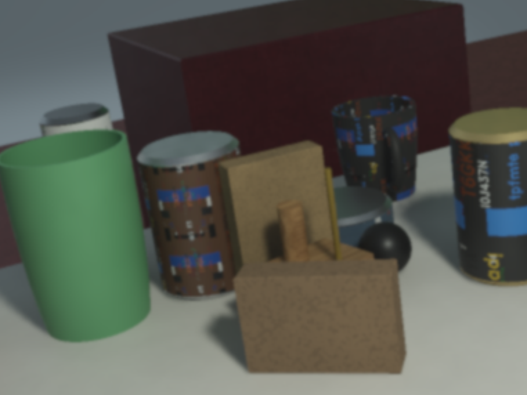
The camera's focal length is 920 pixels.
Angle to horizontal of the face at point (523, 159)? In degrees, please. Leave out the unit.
90
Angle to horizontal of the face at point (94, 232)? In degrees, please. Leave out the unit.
89
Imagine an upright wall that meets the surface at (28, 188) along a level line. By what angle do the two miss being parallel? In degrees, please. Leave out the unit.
0
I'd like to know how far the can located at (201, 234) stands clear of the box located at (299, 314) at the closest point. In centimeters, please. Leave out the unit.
9.6
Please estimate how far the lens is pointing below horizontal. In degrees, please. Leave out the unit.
19
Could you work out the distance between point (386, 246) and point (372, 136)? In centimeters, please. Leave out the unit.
16.7
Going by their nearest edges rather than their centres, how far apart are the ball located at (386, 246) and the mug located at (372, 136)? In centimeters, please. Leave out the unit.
10.1
